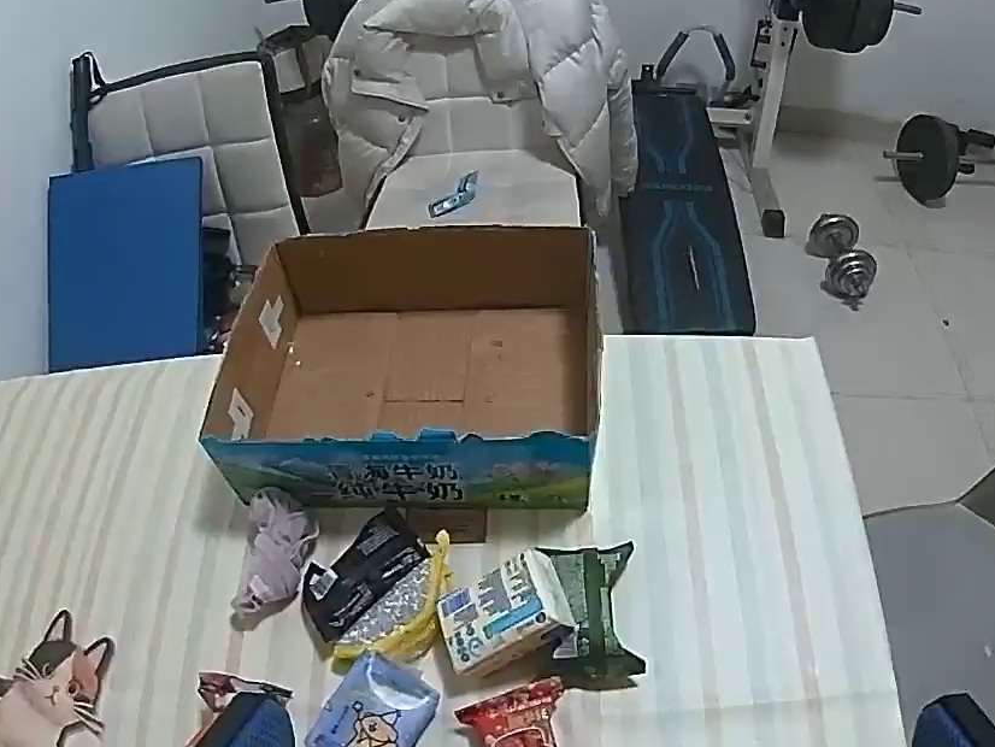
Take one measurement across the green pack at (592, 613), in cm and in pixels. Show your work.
True size ≈ 11.3 cm
Edge pixels: (587, 548), (598, 691)
Apparent size = √((598 − 587)² + (691 − 548)²) = 143 px
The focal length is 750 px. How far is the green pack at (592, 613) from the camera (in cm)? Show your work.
Depth = focal length × true size ÷ apparent size = 750 × 11.3 ÷ 143 = 59.3 cm
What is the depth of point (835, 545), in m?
0.642
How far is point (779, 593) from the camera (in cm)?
61.6
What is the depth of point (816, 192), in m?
2.080
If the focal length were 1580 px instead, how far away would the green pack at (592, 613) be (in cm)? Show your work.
Depth = focal length × true size ÷ apparent size = 1580 × 11.3 ÷ 143 = 124.9 cm
